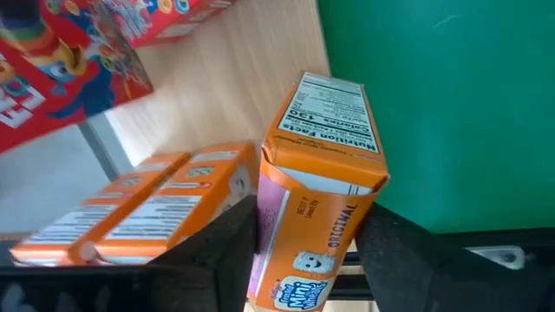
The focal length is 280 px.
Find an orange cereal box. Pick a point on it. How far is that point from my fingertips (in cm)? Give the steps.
Where the fingertips would meet: at (306, 208), depth ~ 11.0 cm
Orange cereal box: at (212, 182), depth ~ 16.6 cm
Forward = object depth - fingertip depth = 16.6 - 11.0 = 5.6 cm
Right of the fingertips ~ -5.0 cm
Down from the fingertips ~ -0.5 cm
Straight-line distance = sqrt(forward**2 + right**2 + down**2) = sqrt(5.6**2 + (-5.0)**2 + (-0.5)**2) = 7.5 cm
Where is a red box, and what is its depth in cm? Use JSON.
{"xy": [72, 72], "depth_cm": 16.2}
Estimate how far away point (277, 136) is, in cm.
8.8
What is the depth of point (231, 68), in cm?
20.1
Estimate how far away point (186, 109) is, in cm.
22.3
